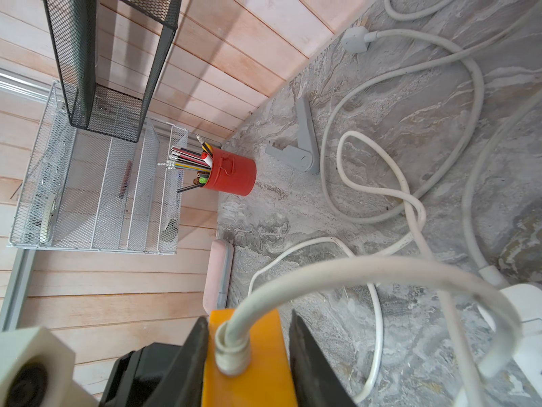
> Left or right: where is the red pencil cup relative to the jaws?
left
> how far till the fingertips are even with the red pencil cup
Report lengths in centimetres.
approximately 42.3cm
